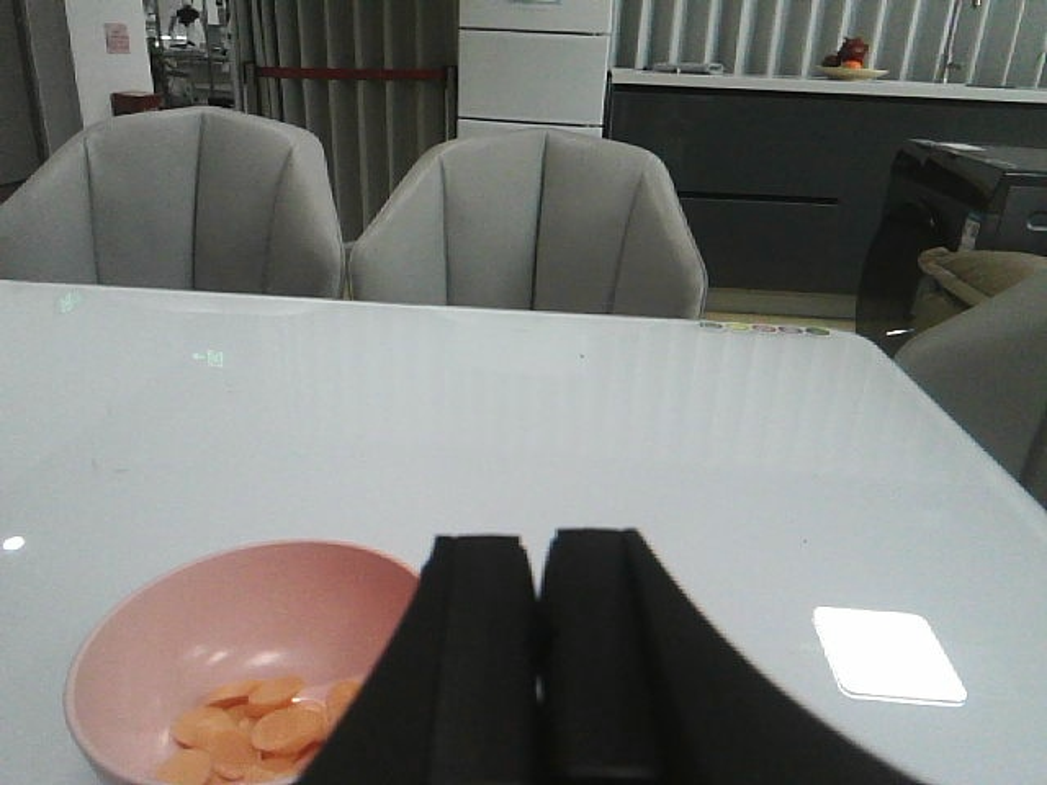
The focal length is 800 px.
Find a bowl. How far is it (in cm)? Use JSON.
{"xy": [311, 609], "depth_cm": 36.3}
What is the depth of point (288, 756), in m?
0.31
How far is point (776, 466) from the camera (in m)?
0.59
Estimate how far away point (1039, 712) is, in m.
0.37
